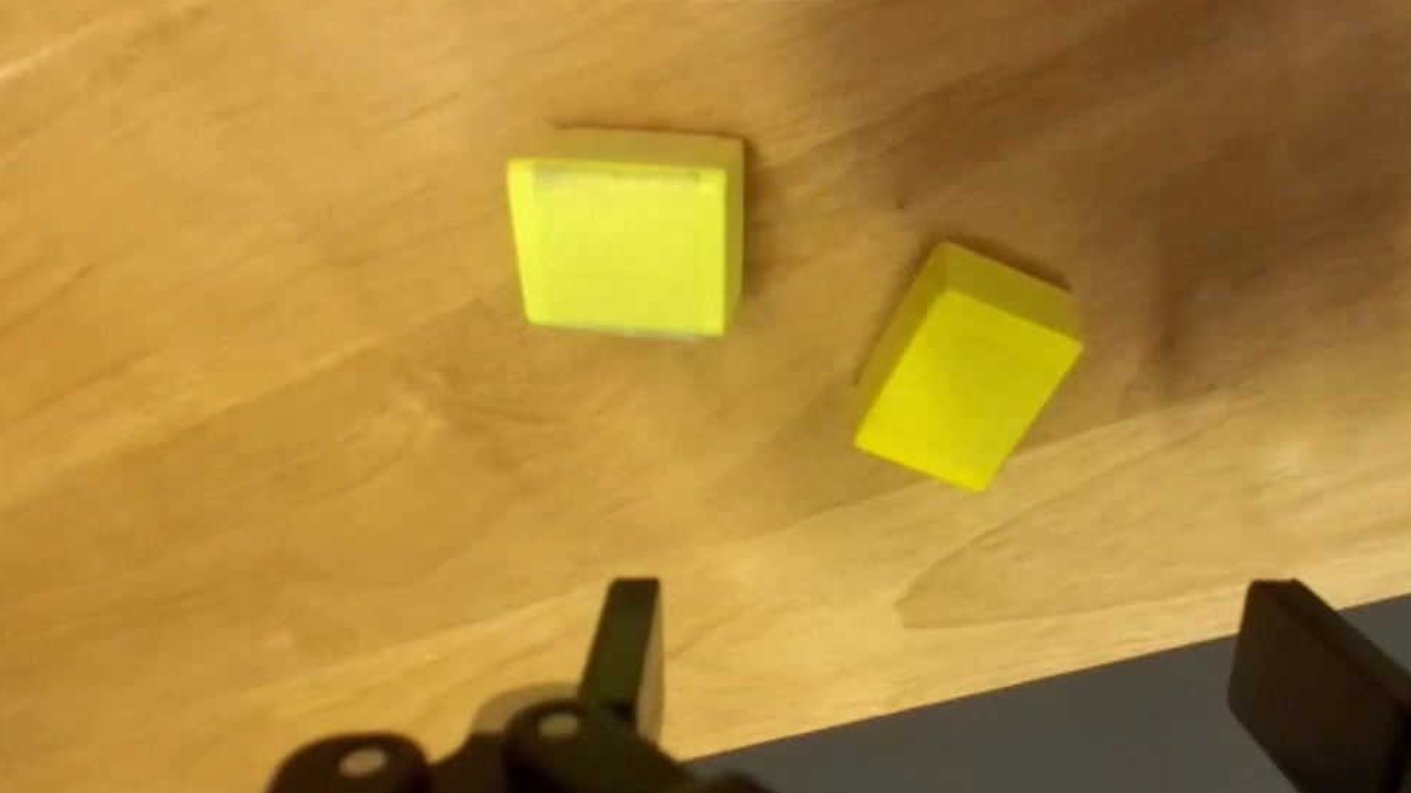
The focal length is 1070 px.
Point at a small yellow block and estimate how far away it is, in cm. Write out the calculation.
Position in the image: (980, 343)
Opposite edges: (908, 467), (1022, 273)
Span in the image = sqrt((1022 - 908)**2 + (467 - 273)**2) = 225 px
Real span ~ 4.0 cm
Depth = focal length * real span / span in the image = 1070 * 4.0 / 225 = 19.0 cm
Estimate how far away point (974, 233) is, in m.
0.191
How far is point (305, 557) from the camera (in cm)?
26.3
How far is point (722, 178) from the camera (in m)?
0.160
